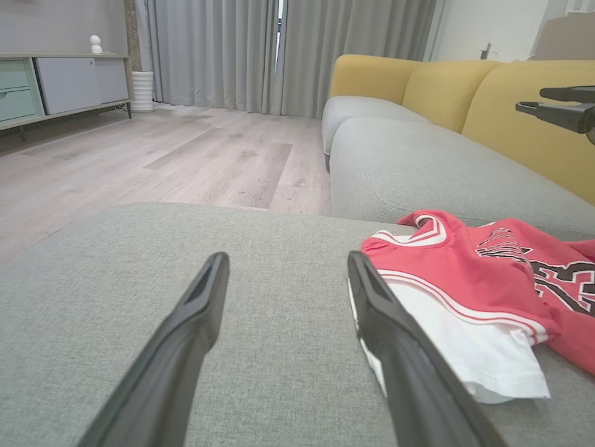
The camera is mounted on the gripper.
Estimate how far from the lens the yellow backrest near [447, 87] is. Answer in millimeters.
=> Maybe 1738 mm.
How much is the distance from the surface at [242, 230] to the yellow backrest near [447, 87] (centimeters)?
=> I get 181.4 cm.
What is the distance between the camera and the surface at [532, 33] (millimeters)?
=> 1547 mm.
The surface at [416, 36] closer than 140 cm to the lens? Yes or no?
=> no
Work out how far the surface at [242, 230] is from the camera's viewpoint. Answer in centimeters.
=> Estimated at 36.6 cm.
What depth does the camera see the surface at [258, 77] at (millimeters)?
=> Approximately 3388 mm.
